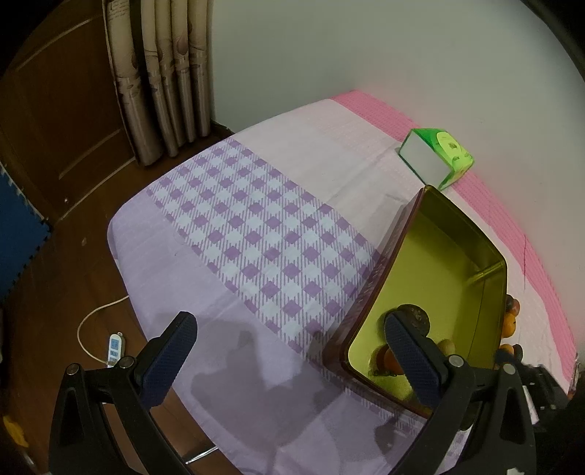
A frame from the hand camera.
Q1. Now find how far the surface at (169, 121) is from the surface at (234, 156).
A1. approximately 80.9cm

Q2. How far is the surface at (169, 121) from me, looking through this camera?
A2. approximately 76.4cm

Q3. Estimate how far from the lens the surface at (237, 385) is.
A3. approximately 15.5cm

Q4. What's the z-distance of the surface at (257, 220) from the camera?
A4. approximately 22.7cm

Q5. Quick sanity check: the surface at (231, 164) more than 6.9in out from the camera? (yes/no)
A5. yes

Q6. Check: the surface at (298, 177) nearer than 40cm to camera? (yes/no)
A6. yes

